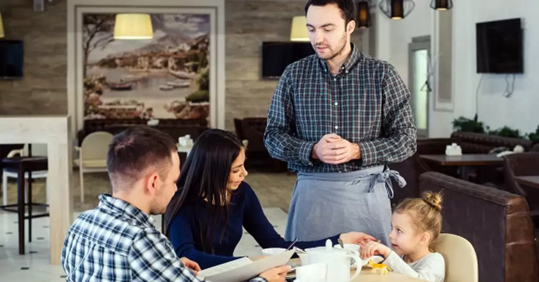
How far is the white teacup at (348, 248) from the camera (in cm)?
278.3
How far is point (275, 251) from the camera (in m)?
2.871
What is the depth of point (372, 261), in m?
2.887
